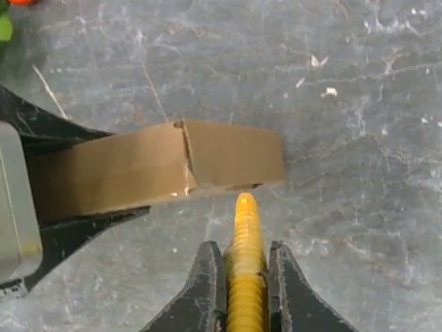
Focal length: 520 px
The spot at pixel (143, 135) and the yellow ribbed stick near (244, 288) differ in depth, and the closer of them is the yellow ribbed stick near (244, 288).
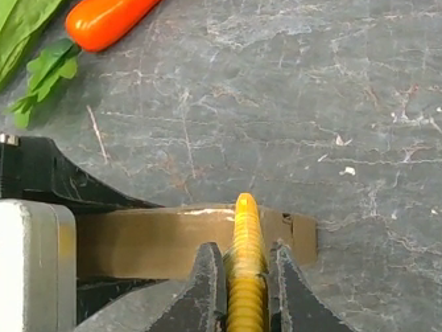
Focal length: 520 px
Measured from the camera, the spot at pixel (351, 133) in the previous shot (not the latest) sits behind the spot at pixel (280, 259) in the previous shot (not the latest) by two hundred ten millimetres.
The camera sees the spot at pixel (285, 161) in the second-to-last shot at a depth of three hundred fifty-two millimetres.
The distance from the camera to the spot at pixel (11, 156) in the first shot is one hundred thirty-five millimetres.
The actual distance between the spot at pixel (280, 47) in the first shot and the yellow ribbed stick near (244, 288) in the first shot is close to two hundred seventy-nine millimetres.
